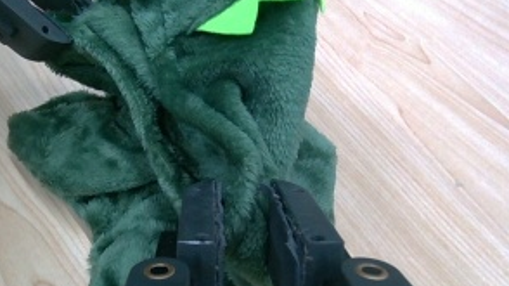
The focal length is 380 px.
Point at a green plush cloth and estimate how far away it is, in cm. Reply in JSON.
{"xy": [189, 118], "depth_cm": 11.7}
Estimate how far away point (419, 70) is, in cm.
25.3
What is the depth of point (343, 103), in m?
0.237
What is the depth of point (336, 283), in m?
0.072
